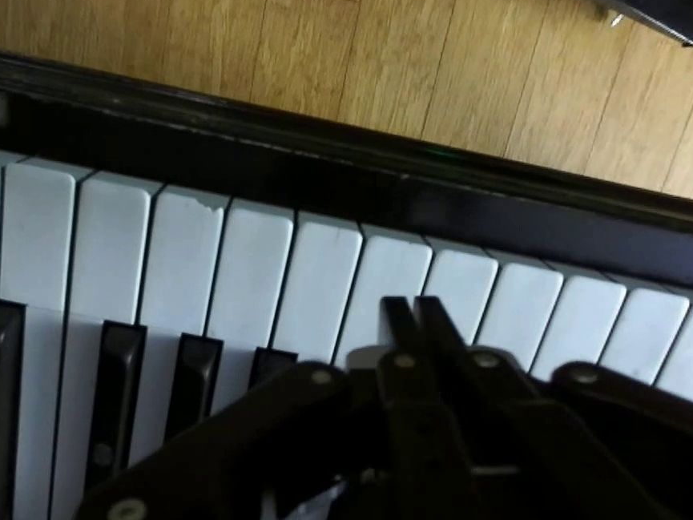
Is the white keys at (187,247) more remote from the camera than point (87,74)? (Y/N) N
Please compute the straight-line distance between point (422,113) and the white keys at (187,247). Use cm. 77.8
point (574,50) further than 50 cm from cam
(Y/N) Y
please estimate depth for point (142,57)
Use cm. 85.8
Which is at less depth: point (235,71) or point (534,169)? point (534,169)
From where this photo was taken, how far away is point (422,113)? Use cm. 91.8
